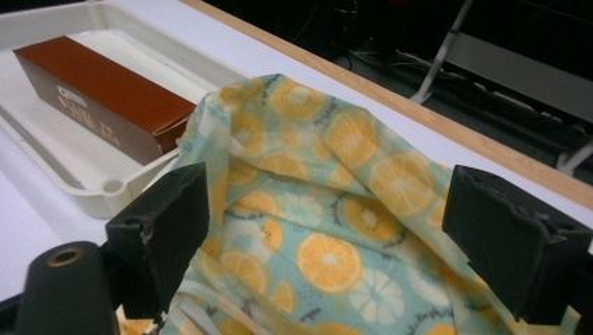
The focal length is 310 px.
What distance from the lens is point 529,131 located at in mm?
1683

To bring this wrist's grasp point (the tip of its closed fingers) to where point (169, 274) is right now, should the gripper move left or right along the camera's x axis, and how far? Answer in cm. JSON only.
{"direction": "left", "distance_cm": 3.8}

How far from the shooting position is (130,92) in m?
0.257

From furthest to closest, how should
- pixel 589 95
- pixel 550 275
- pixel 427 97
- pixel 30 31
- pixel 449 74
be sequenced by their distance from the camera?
pixel 449 74 > pixel 427 97 > pixel 589 95 > pixel 30 31 > pixel 550 275

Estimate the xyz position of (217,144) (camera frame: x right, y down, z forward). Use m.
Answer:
(-0.051, -0.015, 0.197)

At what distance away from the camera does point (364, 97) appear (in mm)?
427

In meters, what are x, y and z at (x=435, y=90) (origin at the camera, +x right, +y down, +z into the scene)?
(0.848, -0.469, 1.839)

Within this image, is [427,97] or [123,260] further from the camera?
[427,97]

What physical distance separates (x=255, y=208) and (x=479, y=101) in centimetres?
200.0

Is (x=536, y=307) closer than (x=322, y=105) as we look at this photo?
Yes

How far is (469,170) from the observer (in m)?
0.085

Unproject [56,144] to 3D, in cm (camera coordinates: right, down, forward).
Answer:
(-22.0, -2.1, 27.7)

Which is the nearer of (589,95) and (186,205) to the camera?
(186,205)

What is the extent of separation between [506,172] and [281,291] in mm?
315

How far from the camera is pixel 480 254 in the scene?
3.10 inches

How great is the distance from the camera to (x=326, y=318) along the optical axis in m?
0.209

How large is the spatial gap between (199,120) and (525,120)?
2.114m

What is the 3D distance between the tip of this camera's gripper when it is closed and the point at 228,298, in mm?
68

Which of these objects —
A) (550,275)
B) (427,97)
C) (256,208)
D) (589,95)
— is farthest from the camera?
(427,97)

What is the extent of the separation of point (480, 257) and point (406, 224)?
14.9 centimetres

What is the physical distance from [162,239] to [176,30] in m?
0.499

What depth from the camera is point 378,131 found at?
240 mm

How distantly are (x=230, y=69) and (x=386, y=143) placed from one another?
0.205 meters

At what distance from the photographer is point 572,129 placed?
1.767 m

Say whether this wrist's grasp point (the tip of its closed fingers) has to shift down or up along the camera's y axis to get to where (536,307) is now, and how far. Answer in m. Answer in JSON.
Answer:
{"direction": "down", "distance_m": 0.023}

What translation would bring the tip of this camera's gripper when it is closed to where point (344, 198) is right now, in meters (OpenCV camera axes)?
(0.036, 0.022, 0.165)

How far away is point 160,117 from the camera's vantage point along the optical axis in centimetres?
24.0
